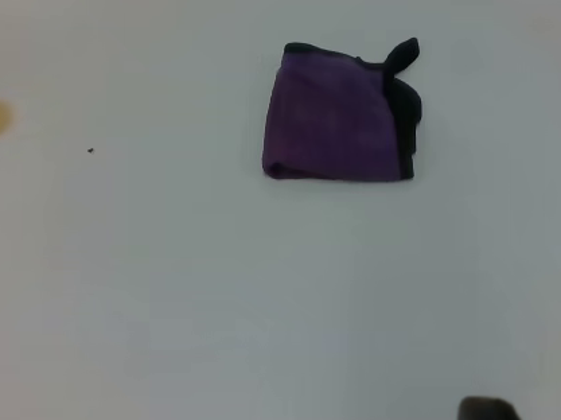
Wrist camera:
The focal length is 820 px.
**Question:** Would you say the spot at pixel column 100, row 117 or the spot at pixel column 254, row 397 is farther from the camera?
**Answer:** The spot at pixel column 100, row 117

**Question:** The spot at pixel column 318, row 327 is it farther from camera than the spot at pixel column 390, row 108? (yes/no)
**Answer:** No

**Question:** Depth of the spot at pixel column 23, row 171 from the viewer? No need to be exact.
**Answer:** ~60 cm

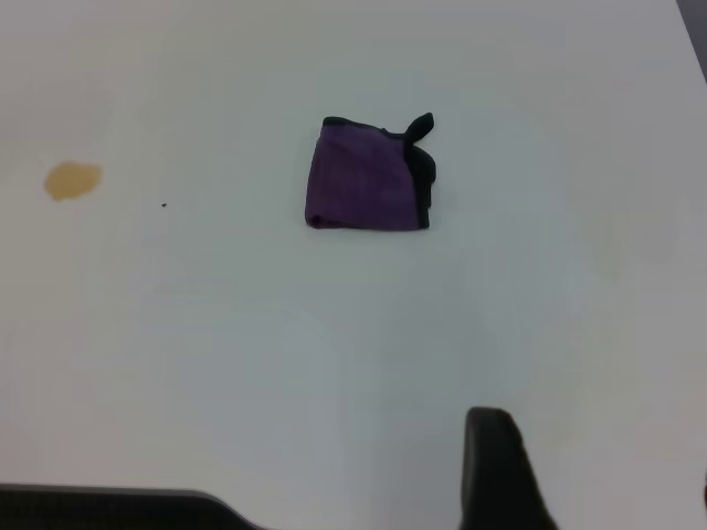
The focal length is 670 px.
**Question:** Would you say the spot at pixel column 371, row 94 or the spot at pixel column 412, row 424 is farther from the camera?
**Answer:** The spot at pixel column 371, row 94

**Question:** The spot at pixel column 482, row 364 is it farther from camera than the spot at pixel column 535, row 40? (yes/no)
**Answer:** No

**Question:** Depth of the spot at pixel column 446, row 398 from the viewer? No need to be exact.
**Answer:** ~51 cm

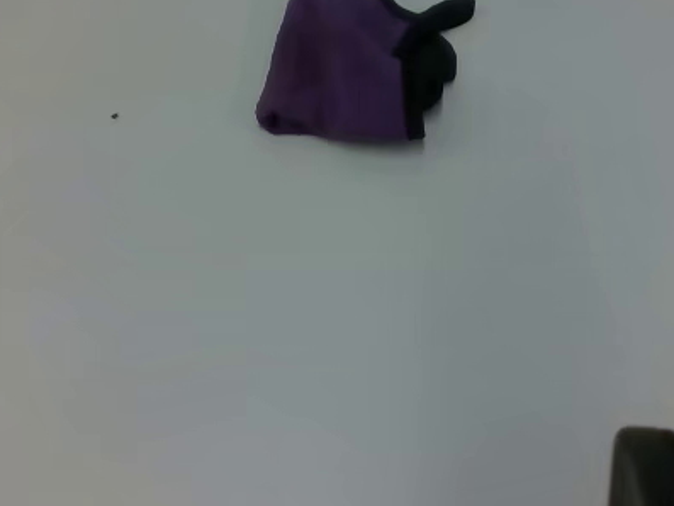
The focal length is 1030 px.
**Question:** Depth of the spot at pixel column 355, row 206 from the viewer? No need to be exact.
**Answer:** ~58 cm

